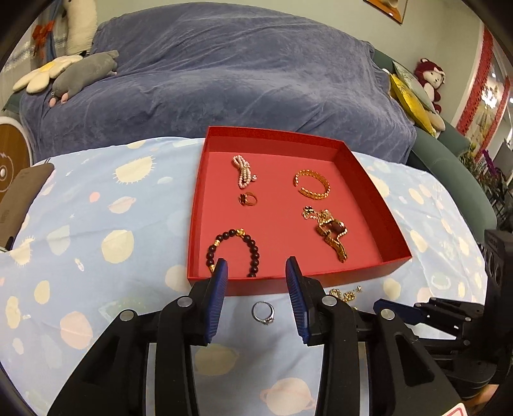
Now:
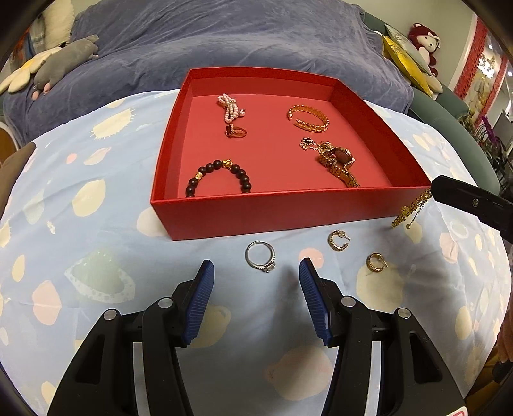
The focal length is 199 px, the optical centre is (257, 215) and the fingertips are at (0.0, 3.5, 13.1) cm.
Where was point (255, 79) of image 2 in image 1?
[268, 141]
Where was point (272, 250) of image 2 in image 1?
[272, 308]
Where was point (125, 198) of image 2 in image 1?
[153, 254]
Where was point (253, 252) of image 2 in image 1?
[257, 309]
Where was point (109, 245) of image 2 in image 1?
[141, 295]
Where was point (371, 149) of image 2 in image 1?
[364, 215]
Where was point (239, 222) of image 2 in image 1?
[250, 290]
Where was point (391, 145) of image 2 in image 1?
[382, 216]
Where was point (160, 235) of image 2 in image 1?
[186, 291]
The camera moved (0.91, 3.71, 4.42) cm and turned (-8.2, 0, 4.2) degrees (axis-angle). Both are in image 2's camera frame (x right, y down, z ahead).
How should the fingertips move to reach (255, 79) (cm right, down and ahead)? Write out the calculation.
In image 1: (268, 141)
Lens distortion: too large to triangulate
Depth by eye ≈ 25.1 cm
Right of the camera ≈ -0.3 cm
Down from the camera ≈ -20.6 cm
Offset = (right, down, depth) - fingertips = (-0.3, -20.6, 25.1) - (0.0, 3.5, 13.1) = (-0.3, -24.1, 12.0) cm
Between the fingers? no
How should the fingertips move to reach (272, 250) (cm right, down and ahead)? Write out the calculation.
In image 1: (272, 308)
Lens distortion: too large to triangulate
Depth by eye ≈ 14.1 cm
Right of the camera = (x - centre x) × depth / focal length = (272 - 257) × 14.1 / 199 = 1.1 cm
Down from the camera = (y - centre y) × depth / focal length = (250 - 215) × 14.1 / 199 = 2.5 cm
Offset = (right, down, depth) - fingertips = (1.1, 2.5, 14.1) - (0.0, 3.5, 13.1) = (1.1, -1.0, 1.0) cm
Between the fingers? maybe
